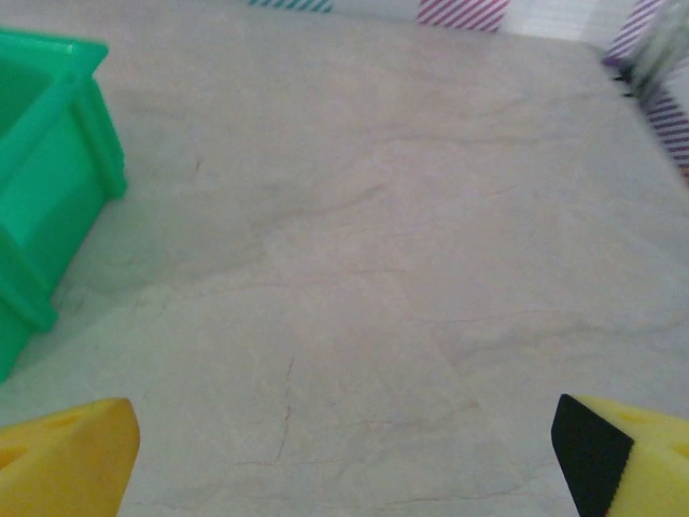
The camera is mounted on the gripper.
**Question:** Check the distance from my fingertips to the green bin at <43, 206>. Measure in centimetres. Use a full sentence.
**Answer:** Measured at the fingertips, my distance to the green bin at <43, 206> is 17.5 cm.

